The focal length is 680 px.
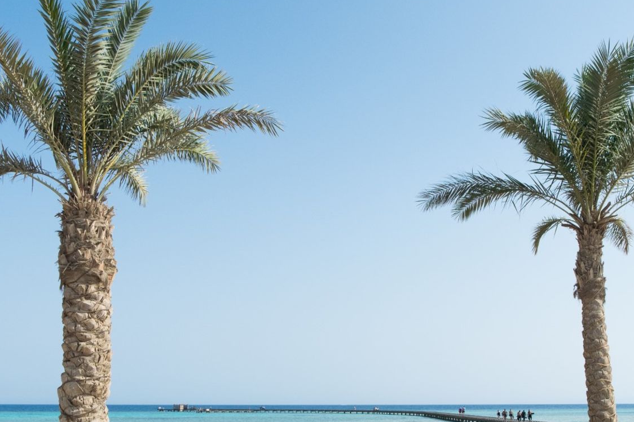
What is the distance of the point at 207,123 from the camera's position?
977cm

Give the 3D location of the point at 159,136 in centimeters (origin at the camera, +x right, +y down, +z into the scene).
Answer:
(-227, -106, 989)

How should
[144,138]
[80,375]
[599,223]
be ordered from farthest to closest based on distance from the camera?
1. [599,223]
2. [144,138]
3. [80,375]

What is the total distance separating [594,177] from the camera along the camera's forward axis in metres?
12.6

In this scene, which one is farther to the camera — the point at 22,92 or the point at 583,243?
the point at 583,243

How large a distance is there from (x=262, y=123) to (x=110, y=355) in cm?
392

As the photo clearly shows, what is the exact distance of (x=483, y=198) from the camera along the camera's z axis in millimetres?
13988

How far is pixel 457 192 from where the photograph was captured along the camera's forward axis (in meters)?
14.1

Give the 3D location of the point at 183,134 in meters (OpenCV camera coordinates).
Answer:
(-1.90, -1.07, 9.76)

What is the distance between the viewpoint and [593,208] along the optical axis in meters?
12.7

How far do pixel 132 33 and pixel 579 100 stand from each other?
8.20m

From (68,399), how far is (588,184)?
9662mm

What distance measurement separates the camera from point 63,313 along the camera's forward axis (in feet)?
27.8

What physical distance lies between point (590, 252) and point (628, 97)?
309 centimetres

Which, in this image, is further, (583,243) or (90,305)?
(583,243)

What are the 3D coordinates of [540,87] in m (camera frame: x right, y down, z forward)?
(4.17, -2.29, 12.78)

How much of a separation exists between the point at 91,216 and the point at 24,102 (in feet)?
5.68

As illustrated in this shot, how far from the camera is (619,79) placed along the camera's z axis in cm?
1244

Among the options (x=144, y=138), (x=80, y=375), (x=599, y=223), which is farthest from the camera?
(x=599, y=223)

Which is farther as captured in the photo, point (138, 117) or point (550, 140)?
point (550, 140)

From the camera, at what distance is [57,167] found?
9190 millimetres

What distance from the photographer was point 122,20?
9.76 m

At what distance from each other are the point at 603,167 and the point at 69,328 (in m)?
9.79
